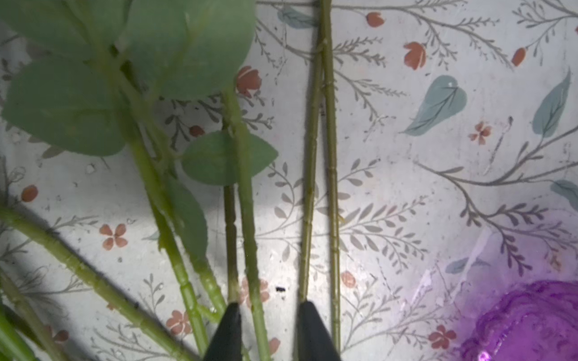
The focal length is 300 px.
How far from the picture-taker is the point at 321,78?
0.432 feet

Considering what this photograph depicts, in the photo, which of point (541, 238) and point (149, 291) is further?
point (541, 238)

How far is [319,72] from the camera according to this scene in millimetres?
131

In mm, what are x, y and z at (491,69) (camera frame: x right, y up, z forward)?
(96, 50, 145)

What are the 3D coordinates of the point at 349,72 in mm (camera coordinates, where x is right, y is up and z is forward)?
(27, 46, 134)

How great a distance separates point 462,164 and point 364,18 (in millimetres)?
82

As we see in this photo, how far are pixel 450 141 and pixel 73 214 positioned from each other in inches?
6.94

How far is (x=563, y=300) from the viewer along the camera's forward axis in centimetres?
15.4

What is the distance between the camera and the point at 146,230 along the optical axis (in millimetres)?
135

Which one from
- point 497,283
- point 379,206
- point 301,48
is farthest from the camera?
point 497,283

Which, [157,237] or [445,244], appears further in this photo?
[445,244]

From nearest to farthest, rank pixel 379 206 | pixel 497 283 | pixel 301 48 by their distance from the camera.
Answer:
pixel 301 48 < pixel 379 206 < pixel 497 283

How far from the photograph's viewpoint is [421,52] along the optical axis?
0.451 ft

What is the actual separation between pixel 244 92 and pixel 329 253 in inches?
3.26

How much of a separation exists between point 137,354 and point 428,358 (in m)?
0.149

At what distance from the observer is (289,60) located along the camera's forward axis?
12.8 centimetres

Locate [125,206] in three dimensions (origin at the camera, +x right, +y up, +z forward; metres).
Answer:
(-0.073, -0.011, 0.131)

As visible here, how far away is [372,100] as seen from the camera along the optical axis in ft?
0.454

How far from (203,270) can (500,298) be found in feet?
0.517

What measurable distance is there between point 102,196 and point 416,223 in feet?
0.485

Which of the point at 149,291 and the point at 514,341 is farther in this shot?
the point at 514,341

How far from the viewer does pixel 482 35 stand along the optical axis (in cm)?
14.0

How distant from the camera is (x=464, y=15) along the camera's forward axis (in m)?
0.137
